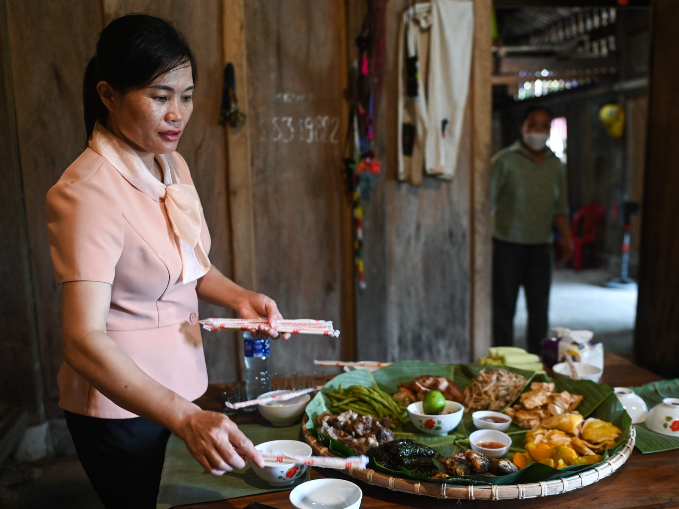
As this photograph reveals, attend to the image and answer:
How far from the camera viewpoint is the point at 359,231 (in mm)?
3567

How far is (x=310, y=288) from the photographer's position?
3.67 meters

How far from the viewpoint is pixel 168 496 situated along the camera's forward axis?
1483 mm

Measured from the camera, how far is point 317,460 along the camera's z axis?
4.24ft

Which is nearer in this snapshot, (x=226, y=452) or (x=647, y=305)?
(x=226, y=452)

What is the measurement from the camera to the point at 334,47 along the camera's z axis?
11.5 feet

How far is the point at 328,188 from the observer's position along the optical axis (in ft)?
11.8

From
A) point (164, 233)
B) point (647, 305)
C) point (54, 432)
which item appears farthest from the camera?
point (647, 305)

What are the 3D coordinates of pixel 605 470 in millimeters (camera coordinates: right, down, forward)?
(646, 526, 1403)

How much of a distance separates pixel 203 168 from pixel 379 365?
1806 mm

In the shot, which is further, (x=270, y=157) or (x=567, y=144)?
(x=567, y=144)

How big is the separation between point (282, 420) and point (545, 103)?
1075 centimetres

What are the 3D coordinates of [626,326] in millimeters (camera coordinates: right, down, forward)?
(3031, 762, 6098)

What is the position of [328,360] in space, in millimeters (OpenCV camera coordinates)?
(-67, 685, 3798)

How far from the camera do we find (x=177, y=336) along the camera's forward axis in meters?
1.63

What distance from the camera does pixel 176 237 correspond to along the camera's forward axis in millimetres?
1589

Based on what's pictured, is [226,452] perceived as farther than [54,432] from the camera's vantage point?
No

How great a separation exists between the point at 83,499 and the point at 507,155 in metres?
3.57

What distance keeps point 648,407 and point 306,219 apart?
2203 millimetres

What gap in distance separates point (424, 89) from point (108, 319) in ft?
8.81

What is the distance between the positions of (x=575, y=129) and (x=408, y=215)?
803 centimetres

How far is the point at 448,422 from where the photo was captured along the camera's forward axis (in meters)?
1.72

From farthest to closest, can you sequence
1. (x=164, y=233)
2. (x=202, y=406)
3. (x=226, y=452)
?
(x=202, y=406) > (x=164, y=233) > (x=226, y=452)
